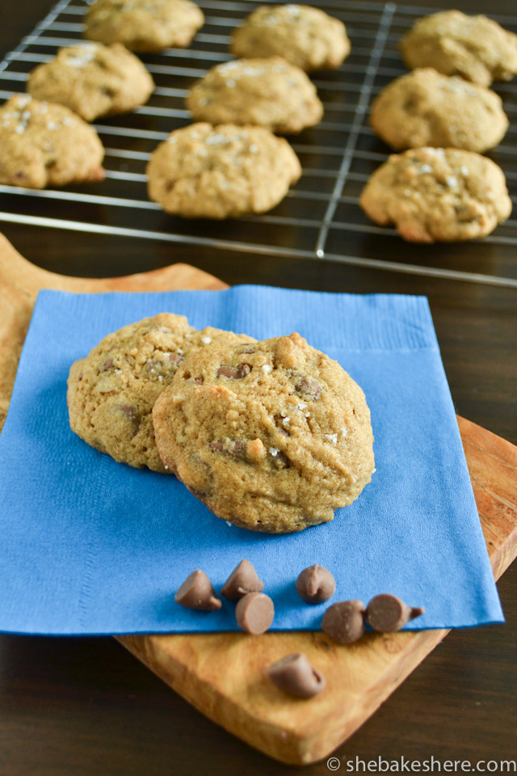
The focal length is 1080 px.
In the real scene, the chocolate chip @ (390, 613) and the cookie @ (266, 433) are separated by 5.9 centimeters, point to point.
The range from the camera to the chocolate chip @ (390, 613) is 26.8 centimeters.
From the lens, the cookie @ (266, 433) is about 29.5 centimeters away.
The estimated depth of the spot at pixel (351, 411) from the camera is 30.8 centimeters.
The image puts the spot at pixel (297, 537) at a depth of 29.4 centimeters.
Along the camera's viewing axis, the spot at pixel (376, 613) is 26.9 centimeters out.
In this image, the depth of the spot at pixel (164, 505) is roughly 30.3 centimeters.
